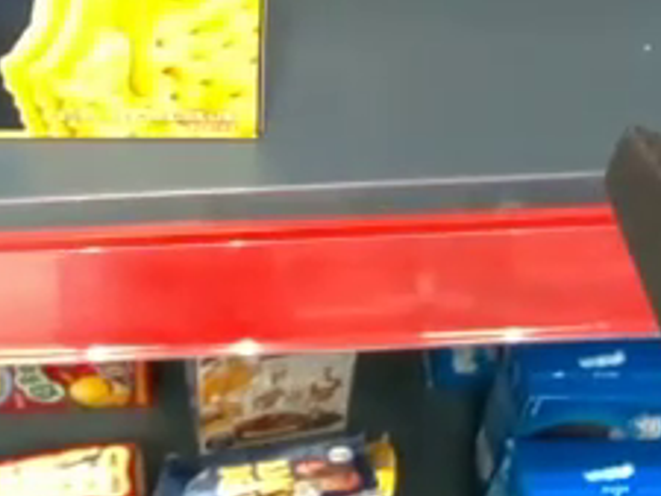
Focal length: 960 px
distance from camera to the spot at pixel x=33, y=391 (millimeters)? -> 653 mm
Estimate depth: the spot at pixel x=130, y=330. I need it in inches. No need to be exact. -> 11 in
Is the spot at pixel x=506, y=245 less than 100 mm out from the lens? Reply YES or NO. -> NO
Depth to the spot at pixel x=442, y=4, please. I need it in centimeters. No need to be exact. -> 34 cm
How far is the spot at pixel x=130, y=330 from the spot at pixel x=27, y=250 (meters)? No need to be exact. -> 0.04 m
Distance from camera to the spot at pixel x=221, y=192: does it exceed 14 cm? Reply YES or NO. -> YES
